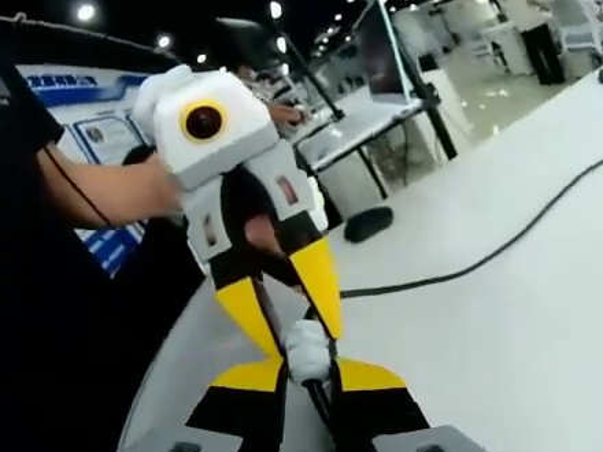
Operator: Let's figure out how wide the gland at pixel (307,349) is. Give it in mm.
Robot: 18 millimeters.
